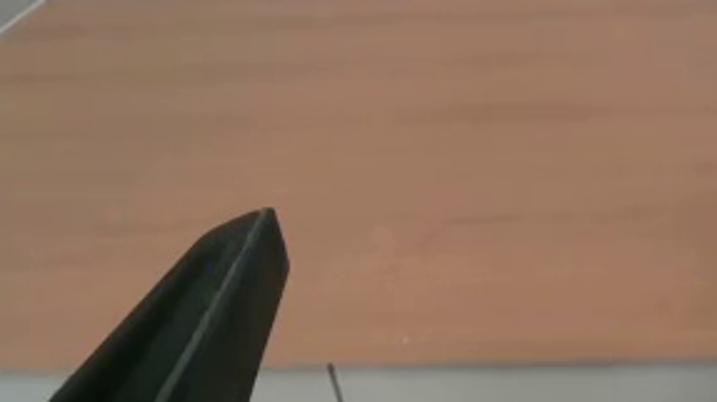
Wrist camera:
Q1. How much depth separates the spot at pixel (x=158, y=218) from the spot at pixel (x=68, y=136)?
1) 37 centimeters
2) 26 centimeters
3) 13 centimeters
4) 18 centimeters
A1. 3) 13 centimeters

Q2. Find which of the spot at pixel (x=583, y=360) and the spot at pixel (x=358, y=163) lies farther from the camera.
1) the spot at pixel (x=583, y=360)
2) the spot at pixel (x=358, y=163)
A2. 2) the spot at pixel (x=358, y=163)

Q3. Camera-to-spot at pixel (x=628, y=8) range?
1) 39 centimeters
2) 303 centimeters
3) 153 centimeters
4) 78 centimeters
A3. 4) 78 centimeters

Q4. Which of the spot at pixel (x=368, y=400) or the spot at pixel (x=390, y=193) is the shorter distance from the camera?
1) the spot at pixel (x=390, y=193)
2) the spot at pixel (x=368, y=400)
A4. 2) the spot at pixel (x=368, y=400)

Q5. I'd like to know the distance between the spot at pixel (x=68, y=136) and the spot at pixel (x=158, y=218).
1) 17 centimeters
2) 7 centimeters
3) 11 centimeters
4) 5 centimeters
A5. 1) 17 centimeters

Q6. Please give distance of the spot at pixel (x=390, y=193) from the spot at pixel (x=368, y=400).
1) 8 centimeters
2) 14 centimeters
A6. 2) 14 centimeters

